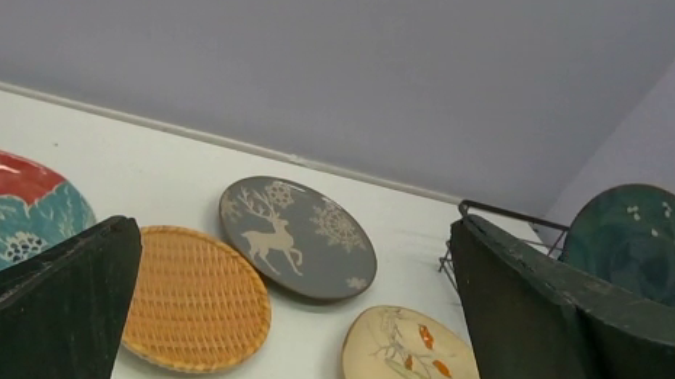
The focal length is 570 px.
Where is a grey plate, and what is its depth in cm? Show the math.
Position in the image: (302, 241)
Endpoints: (220, 199), (373, 276)
Span in the image = √((373 − 220)² + (276 − 199)²) = 171 px
True span ≈ 21.0 cm
Distance = focal length × true span / span in the image = 570 × 21.0 / 171 = 70.0 cm
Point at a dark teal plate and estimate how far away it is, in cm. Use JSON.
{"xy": [627, 238], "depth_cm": 68.7}
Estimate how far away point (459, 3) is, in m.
0.813
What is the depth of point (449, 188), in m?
1.039
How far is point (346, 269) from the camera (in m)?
0.697
